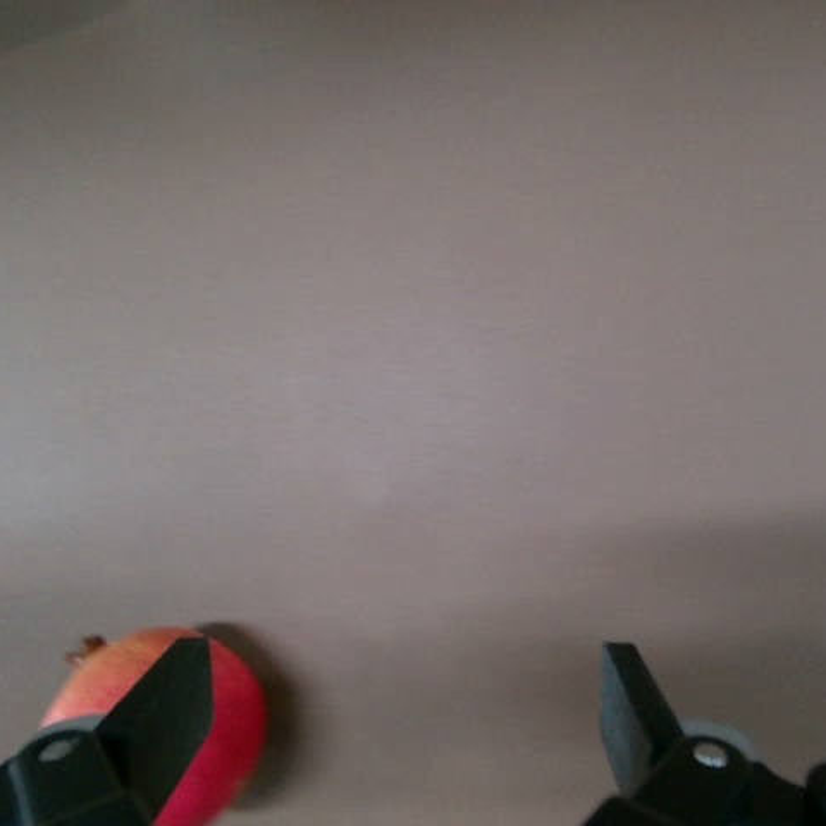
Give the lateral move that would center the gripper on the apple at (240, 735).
0.072 m left, approximately.
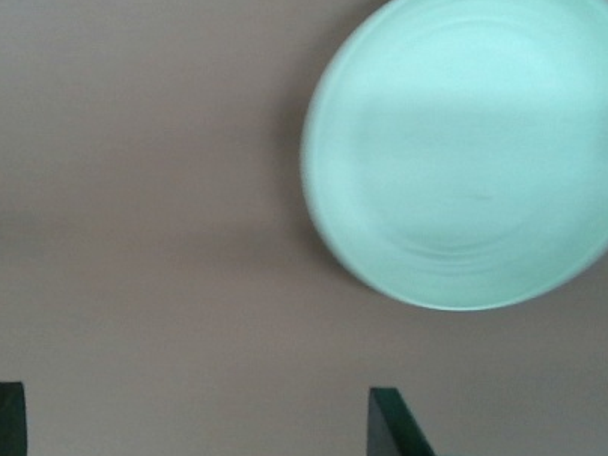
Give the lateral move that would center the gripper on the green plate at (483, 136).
0.176 m right, approximately.
